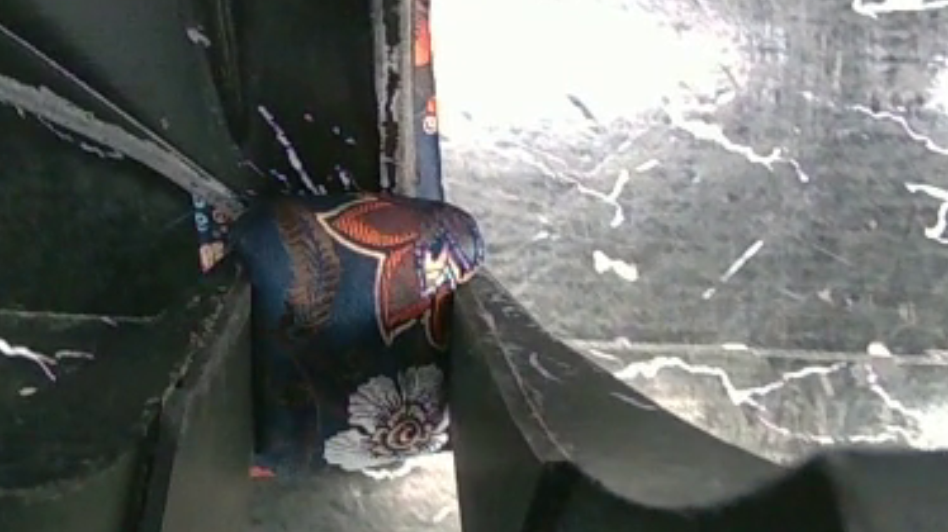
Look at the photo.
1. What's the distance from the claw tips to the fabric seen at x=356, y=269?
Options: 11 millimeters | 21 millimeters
21 millimeters
